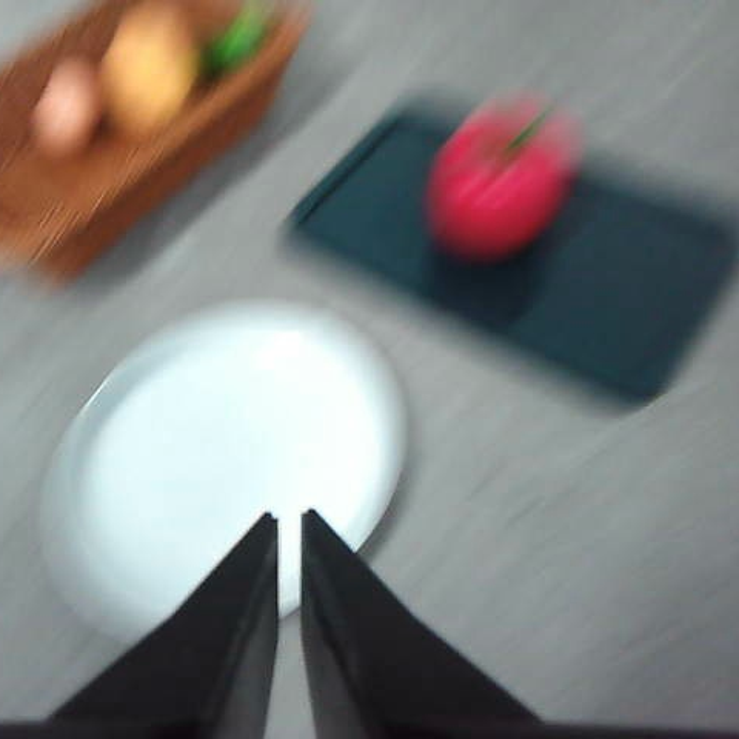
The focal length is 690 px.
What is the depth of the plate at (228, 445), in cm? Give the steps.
Physical size ≈ 22.4 cm
Opposite edges: (80, 614), (359, 335)
Size in pixels = sqrt((359 - 80)^2 + (614 - 335)^2) = 395 px
Distance = focal length * physical size / size in pixels = 690 * 22.4 / 395 = 39.1 cm
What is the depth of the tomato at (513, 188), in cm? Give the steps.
Physical size ≈ 7.9 cm
Opposite edges: (439, 151), (558, 210)
Size in pixels = sqrt((558 - 439)^2 + (210 - 151)^2) = 133 px
Distance = focal length * physical size / size in pixels = 690 * 7.9 / 133 = 41.0 cm
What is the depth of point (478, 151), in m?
0.412
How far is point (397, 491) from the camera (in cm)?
37.2
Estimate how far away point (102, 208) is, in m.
0.461
